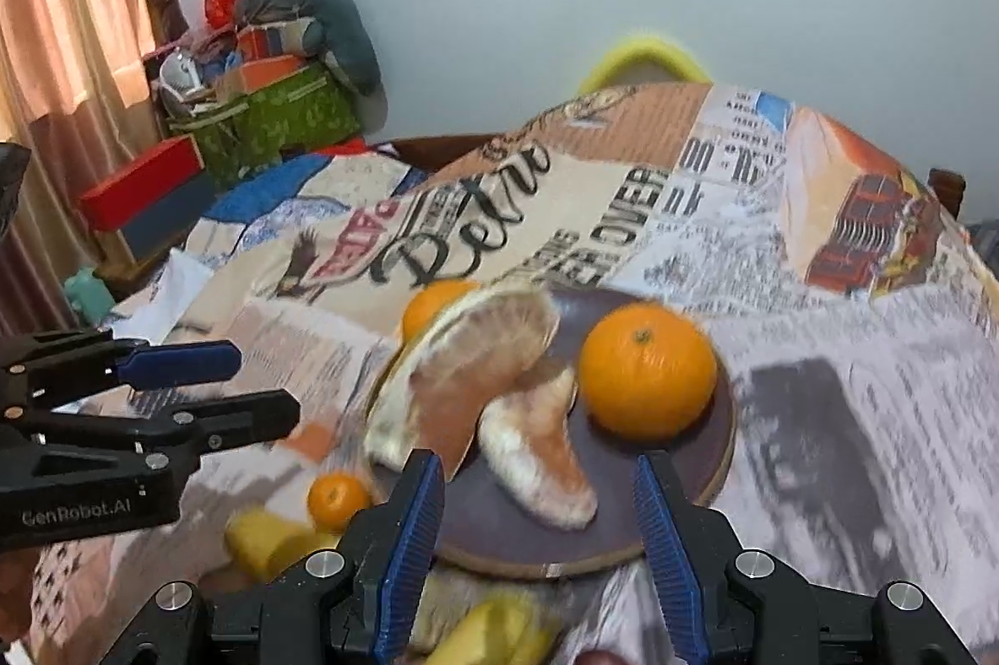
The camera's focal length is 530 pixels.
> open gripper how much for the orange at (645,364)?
Best guess: 6.6 cm.
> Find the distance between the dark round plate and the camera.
Approximately 21.9 cm.
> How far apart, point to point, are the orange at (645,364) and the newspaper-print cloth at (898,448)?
About 15.6 cm, straight-line.
